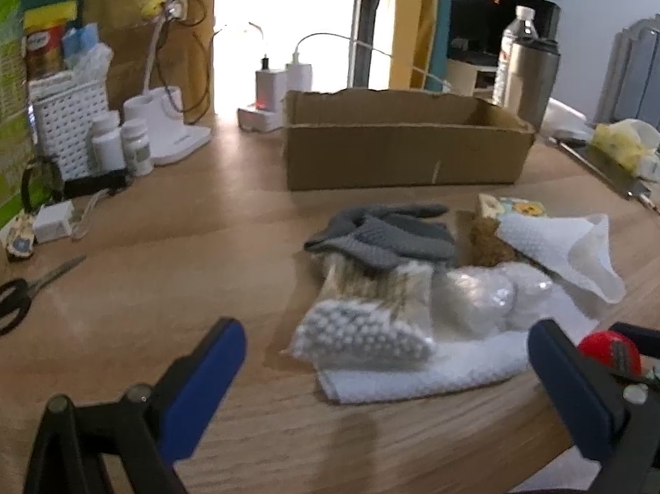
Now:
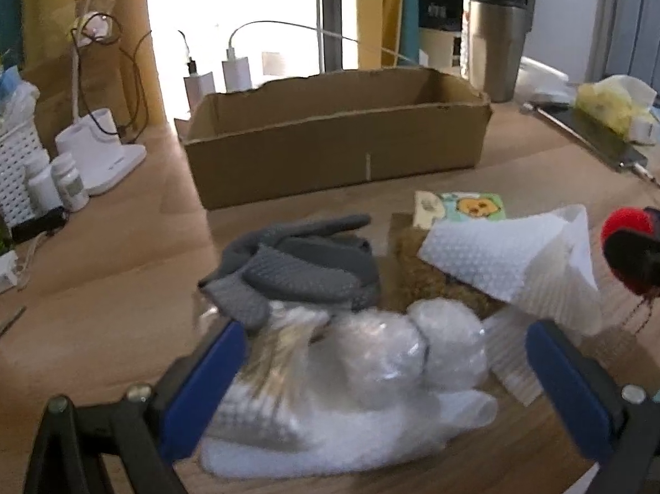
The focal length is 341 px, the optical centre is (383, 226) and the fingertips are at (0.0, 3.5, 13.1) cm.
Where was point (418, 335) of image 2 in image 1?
[510, 281]
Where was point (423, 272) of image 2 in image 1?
[498, 246]
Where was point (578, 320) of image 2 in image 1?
[608, 291]
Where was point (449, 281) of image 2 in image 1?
[517, 255]
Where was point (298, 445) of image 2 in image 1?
[425, 361]
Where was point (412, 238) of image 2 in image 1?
[485, 223]
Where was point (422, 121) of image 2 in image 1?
[483, 140]
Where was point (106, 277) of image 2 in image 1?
[187, 236]
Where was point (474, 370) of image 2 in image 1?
[542, 317]
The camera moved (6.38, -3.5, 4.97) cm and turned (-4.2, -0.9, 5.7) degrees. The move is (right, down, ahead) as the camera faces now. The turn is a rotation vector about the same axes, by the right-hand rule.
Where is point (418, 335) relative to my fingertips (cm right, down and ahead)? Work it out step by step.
Match in image 1: (510, 281)
Lens distortion: too large to triangulate
Depth ≈ 13.7 cm
Right of the camera ≈ 1.5 cm
Down from the camera ≈ 4.6 cm
From the fingertips = (right, down, depth) - fingertips = (1.5, 4.6, 13.7) - (0.0, 3.5, 13.1) = (1.5, 1.1, 0.6) cm
Would the fingertips close on that exact spot? maybe
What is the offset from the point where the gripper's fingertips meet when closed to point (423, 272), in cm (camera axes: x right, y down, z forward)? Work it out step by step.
Match in image 1: (498, 246)
Lens distortion: too large to triangulate
Depth ≈ 17.9 cm
Right of the camera = (x - centre x) * depth / focal length = (423 - 383) * 17.9 / 341 = 2.1 cm
Down from the camera = (y - centre y) * depth / focal length = (272 - 226) * 17.9 / 341 = 2.4 cm
From the fingertips = (right, down, depth) - fingertips = (2.1, 2.4, 17.9) - (0.0, 3.5, 13.1) = (2.1, -1.1, 4.8) cm
Would the fingertips close on that exact spot? no
